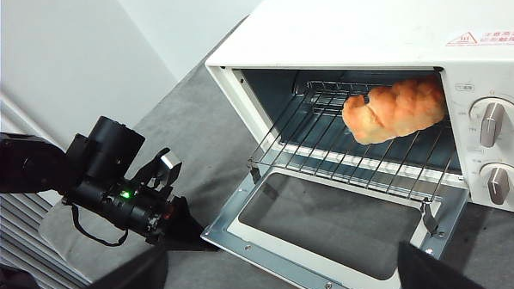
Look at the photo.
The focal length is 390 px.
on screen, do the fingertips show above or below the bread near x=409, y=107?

below

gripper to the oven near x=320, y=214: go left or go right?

right

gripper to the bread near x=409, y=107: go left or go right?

right

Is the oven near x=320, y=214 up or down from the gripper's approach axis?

down

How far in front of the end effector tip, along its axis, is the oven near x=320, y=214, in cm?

34.4 cm

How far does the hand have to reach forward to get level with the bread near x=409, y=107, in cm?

28.5 cm

